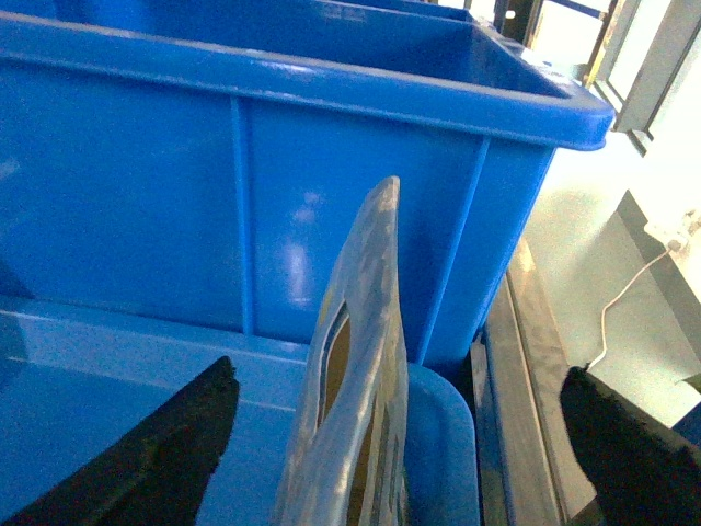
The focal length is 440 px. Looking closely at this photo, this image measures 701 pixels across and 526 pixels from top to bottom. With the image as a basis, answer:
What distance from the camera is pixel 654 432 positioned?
7.7cm

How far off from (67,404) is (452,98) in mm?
245

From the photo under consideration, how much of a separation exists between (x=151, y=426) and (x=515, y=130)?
0.500 feet

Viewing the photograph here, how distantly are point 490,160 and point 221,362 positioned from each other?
131mm

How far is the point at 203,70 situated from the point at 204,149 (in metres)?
0.033

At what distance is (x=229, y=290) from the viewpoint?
0.232 m

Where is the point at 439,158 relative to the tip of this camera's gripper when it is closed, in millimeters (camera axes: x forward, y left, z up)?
(75, -24, 69)

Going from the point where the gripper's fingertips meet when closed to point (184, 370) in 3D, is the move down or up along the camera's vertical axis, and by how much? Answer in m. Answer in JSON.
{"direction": "down", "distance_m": 0.031}

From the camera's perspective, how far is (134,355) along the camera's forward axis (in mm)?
245

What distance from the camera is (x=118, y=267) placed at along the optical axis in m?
0.233

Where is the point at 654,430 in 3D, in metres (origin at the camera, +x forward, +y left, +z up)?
(0.078, -0.053, -0.028)

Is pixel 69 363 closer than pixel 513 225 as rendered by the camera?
No

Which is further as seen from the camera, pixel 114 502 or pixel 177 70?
pixel 177 70

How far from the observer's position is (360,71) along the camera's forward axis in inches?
6.33

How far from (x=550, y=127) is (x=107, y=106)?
17.4 cm

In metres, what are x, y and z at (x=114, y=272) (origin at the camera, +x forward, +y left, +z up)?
(0.235, 0.131, 0.001)

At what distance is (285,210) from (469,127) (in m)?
0.086

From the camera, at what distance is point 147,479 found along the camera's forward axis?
66mm

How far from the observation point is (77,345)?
0.249 metres

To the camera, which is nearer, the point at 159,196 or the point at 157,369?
the point at 159,196

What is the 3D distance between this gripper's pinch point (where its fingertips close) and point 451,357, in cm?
15.6

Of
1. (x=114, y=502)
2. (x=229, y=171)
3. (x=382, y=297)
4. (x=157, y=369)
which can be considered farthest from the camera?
(x=157, y=369)

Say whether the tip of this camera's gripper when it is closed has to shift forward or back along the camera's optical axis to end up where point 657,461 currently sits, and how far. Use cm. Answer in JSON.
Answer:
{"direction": "back", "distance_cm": 2.9}

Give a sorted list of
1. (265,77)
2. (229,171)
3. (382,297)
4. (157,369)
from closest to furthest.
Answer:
(382,297)
(265,77)
(229,171)
(157,369)

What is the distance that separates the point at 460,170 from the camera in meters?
0.179

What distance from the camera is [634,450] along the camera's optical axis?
0.253 feet

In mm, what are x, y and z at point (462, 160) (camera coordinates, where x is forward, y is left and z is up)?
(176, -42, 45)
